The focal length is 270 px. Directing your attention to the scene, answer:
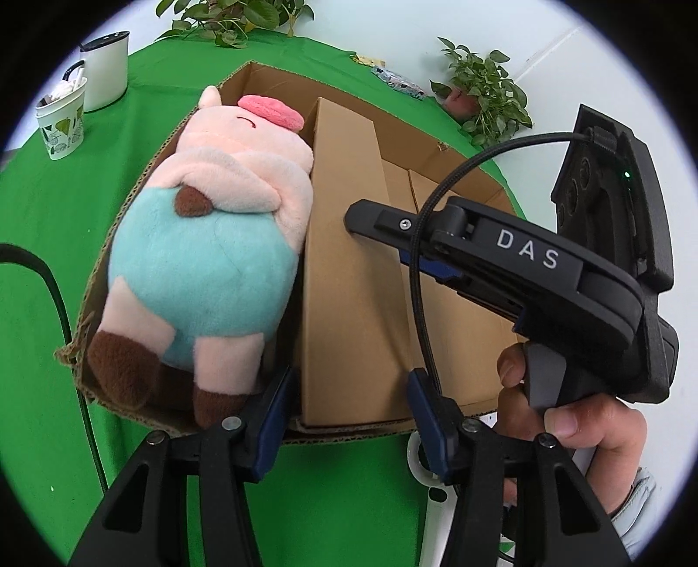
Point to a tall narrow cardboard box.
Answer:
(349, 262)

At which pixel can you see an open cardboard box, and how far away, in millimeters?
(489,183), 398 millimeters

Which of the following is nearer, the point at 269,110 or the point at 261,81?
the point at 269,110

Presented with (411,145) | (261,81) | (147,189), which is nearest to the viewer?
(147,189)

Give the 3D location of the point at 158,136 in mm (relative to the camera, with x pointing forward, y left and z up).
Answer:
(200, 220, 188)

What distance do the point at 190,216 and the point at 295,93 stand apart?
0.899 feet

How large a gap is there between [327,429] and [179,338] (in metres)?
0.070

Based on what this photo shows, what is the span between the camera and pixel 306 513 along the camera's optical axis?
0.480 feet

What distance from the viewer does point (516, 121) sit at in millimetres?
703

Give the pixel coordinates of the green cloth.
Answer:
(39,227)

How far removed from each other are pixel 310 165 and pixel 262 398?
0.430ft

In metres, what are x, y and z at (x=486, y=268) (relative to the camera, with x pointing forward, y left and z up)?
(0.081, -0.045, 0.011)

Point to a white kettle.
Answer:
(107, 70)

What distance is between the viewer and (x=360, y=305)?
0.130 metres

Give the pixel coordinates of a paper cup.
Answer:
[61, 118]

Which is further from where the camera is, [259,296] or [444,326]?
[444,326]

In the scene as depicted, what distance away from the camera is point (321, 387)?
0.344ft

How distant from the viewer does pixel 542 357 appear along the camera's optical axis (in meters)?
0.095

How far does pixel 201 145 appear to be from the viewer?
0.350ft

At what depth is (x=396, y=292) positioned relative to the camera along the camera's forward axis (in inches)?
5.71

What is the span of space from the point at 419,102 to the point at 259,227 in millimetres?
929

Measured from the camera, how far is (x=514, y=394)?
0.343 feet
